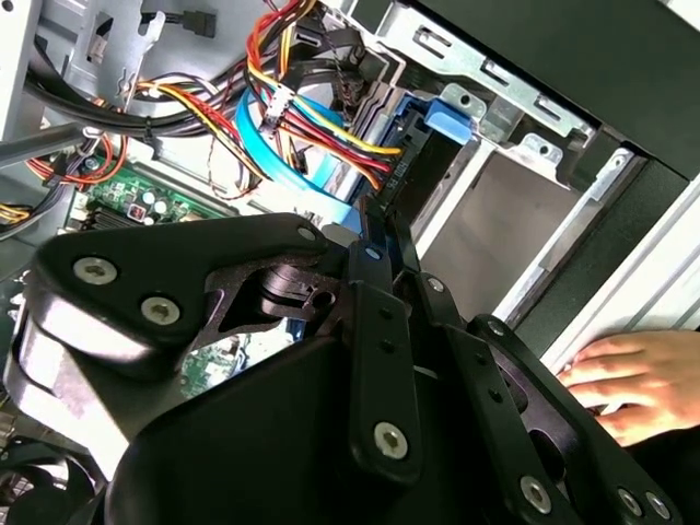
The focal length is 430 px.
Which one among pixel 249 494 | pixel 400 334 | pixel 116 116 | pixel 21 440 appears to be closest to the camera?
pixel 249 494

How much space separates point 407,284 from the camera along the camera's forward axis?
128mm

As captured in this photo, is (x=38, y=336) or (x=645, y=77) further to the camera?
(x=645, y=77)

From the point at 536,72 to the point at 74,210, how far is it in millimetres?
282

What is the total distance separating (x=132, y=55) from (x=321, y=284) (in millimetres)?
194

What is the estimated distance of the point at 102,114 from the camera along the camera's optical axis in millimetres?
225

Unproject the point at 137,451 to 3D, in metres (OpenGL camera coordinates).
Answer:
(-0.028, -0.025, -0.056)

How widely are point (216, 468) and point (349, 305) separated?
0.047 meters

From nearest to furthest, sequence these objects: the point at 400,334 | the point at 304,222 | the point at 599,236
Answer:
the point at 400,334, the point at 304,222, the point at 599,236

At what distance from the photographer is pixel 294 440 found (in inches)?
2.63

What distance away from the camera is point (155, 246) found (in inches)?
3.22

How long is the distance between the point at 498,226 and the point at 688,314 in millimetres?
263

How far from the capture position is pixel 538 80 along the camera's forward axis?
0.445ft

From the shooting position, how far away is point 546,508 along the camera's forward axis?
0.213ft

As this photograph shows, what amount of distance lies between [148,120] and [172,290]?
0.207m

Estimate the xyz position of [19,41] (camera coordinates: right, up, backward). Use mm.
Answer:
(-103, 69, -134)

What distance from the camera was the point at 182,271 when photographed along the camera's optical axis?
79 millimetres

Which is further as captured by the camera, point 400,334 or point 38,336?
point 400,334

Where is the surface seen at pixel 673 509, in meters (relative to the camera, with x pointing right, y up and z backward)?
(0.061, -0.047, -0.081)

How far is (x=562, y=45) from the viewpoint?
0.430 ft

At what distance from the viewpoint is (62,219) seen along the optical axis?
0.309 m

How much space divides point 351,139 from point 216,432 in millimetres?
117

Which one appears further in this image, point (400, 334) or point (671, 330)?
point (671, 330)
